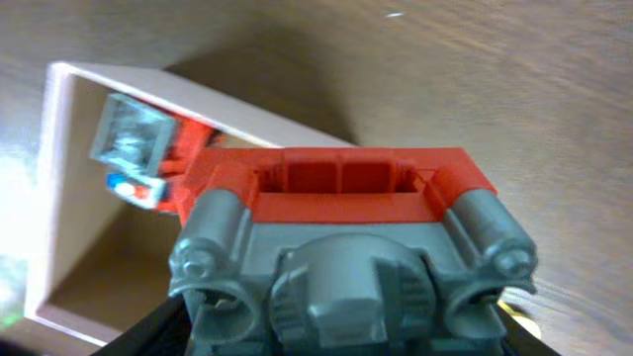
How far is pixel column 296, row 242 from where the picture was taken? approx. 6.6 centimeters
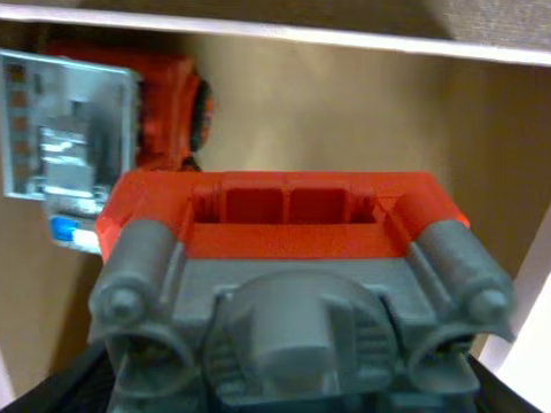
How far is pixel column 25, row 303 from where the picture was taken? approx. 15.5 centimeters
